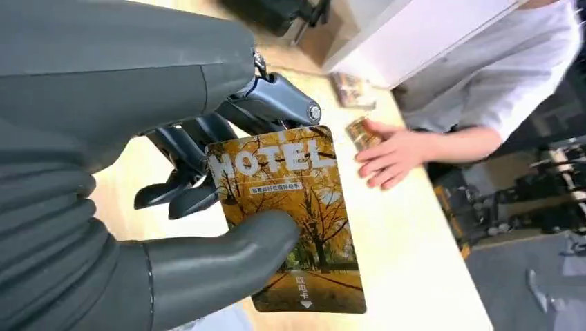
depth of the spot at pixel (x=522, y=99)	0.562m
